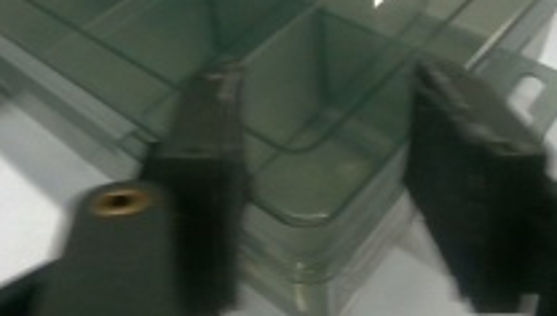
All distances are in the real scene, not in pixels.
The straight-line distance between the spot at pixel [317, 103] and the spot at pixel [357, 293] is 6.1 cm.
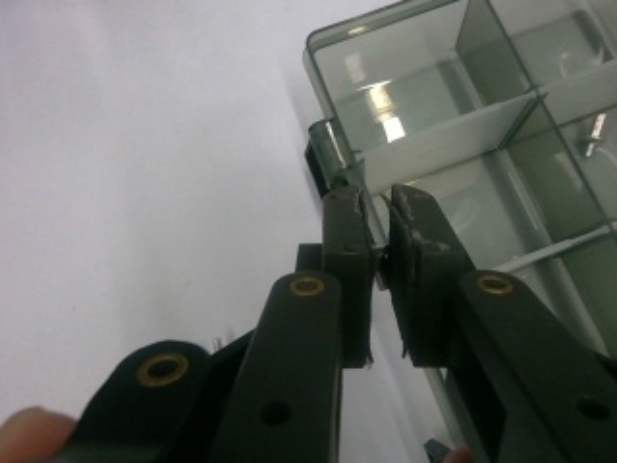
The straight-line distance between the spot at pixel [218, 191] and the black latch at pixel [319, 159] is 5.5 cm.
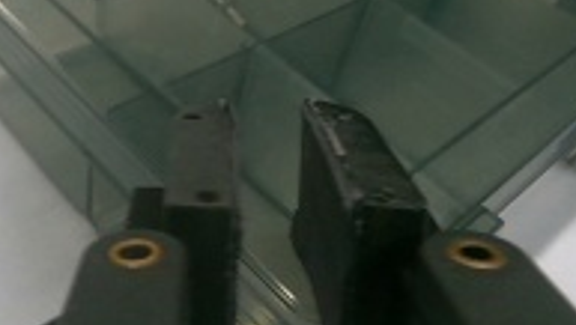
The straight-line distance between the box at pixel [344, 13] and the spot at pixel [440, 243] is 12.1 cm.
